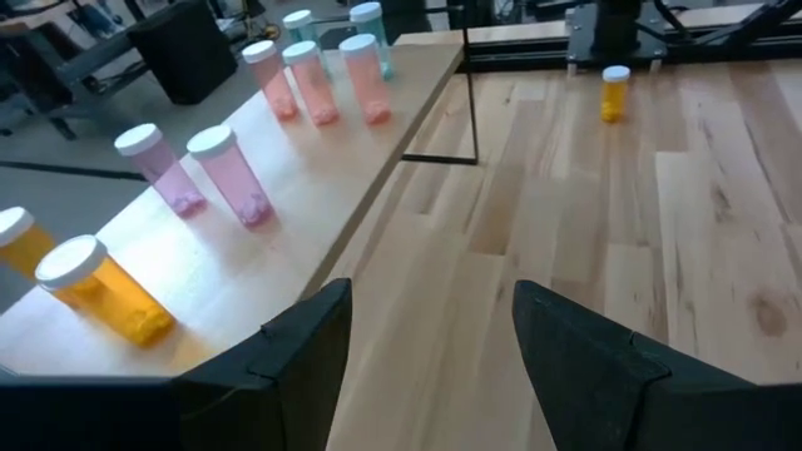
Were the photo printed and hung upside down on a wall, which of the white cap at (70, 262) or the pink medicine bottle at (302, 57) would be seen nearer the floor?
the pink medicine bottle
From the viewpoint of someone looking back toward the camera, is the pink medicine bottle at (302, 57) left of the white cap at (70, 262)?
yes
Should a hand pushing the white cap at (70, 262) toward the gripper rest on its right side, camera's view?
no
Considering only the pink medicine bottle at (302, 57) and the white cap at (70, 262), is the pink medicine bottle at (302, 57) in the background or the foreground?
the background
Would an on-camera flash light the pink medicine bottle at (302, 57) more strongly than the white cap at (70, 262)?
no
